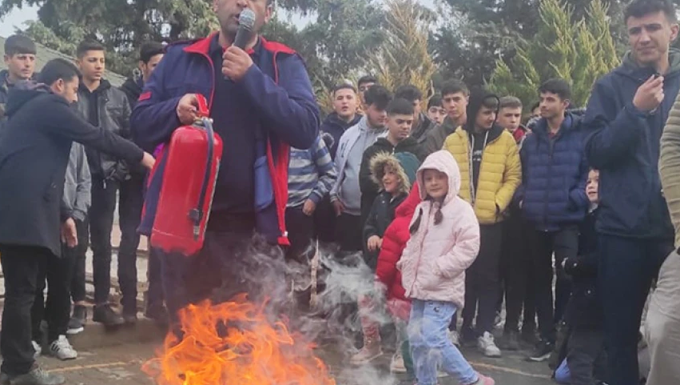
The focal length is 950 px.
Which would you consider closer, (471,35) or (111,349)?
(111,349)

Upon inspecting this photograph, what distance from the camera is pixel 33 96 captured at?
6.50 meters

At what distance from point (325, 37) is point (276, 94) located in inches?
901

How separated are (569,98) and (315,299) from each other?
2.88 metres

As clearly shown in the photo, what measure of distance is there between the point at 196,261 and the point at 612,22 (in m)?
29.6

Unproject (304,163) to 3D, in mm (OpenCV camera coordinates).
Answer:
(-296, -232, 7727)

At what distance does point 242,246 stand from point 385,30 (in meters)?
22.2

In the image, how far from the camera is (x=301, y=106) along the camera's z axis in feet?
12.0

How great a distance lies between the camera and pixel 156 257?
3953 mm

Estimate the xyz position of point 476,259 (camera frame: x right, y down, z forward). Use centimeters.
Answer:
(122, 61, 858)

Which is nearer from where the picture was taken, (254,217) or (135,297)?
(254,217)

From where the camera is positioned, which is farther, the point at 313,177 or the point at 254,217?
the point at 313,177

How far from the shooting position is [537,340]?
338 inches

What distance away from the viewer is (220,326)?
3.32 m

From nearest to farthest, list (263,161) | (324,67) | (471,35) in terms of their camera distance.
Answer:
(263,161)
(324,67)
(471,35)

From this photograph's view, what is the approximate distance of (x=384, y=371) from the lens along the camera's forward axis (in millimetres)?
7694

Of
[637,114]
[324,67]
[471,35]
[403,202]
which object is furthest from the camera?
[471,35]

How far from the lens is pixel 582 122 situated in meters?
5.45

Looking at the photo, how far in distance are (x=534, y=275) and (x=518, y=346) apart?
0.69 m

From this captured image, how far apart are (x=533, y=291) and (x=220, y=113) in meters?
5.63

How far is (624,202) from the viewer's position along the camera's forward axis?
4.99 metres

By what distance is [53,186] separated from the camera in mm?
6424

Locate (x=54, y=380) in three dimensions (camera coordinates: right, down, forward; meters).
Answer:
(-1.98, 1.30, 6.45)
